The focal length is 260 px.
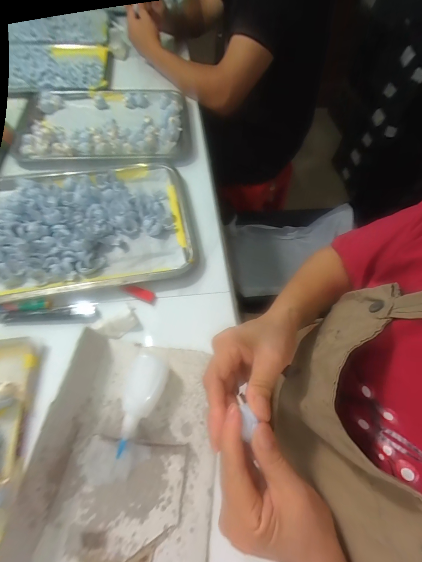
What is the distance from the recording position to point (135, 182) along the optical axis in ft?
1.626

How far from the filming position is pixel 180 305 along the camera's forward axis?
1.276 feet

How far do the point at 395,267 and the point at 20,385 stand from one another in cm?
41.9

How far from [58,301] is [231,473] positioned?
0.308 meters

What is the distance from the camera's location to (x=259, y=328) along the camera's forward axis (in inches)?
9.94

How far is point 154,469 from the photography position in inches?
10.95

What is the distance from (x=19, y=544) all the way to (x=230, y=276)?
361mm

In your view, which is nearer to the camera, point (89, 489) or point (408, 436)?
point (408, 436)

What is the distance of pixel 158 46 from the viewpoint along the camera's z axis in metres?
0.654

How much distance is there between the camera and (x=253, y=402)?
0.700ft

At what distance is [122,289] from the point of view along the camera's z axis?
14.93 inches

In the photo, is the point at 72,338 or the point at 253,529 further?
the point at 72,338

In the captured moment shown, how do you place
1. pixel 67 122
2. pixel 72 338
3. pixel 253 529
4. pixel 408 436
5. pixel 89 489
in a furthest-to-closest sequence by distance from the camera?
pixel 67 122 → pixel 72 338 → pixel 89 489 → pixel 408 436 → pixel 253 529

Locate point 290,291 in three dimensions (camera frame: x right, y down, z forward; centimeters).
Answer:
(9.3, 1.2, 30.6)

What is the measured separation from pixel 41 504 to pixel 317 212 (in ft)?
3.090

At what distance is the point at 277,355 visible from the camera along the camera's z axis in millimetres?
232

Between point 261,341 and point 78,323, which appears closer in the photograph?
point 261,341

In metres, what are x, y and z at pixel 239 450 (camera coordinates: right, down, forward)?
(0.021, 0.125, 0.195)

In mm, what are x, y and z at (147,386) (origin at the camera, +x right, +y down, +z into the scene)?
(-72, 121, 301)

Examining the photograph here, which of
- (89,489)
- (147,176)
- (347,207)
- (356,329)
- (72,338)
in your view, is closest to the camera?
(356,329)

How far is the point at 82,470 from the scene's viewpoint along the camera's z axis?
275 mm

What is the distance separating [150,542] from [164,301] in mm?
258

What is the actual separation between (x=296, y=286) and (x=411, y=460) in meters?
0.180
